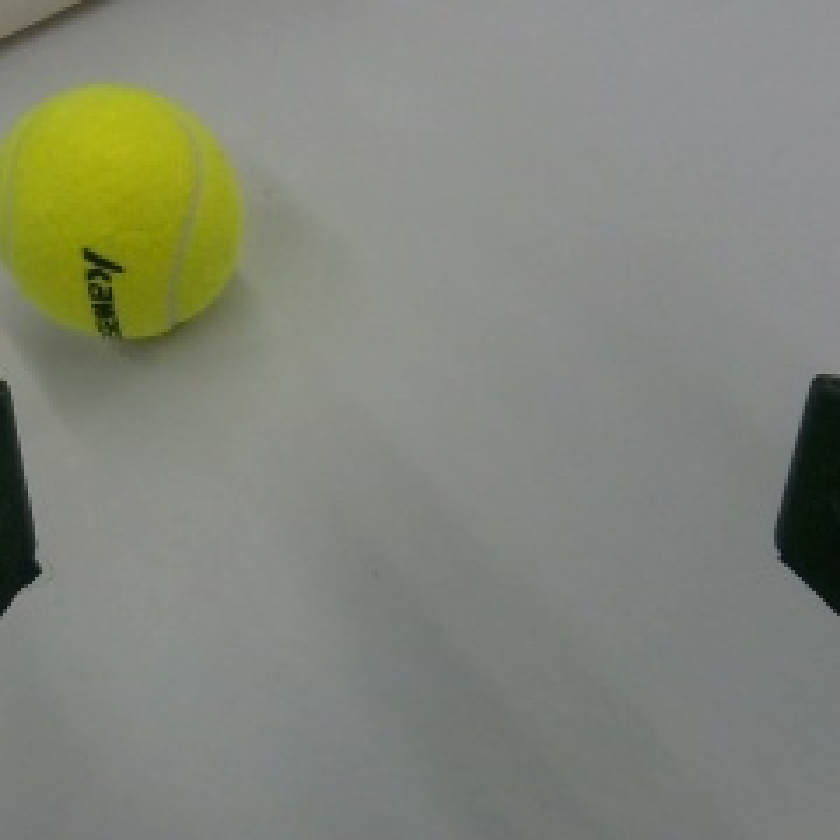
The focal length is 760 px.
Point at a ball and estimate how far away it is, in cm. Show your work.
Location: (117, 211)
Edge pixels: (115, 85), (115, 337)
Size in the image = 337 - 85 = 252 px
True size ≈ 6.2 cm
Depth = focal length · true size / size in the image = 760 · 6.2 / 252 = 18.7 cm
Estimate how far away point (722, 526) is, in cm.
19.0
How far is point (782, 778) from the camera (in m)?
0.161
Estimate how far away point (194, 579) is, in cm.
19.0
